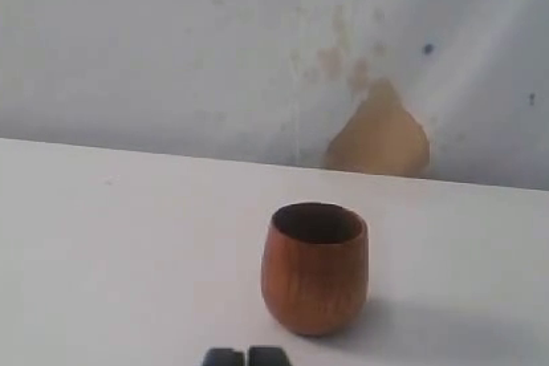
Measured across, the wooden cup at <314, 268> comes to 7.2cm.
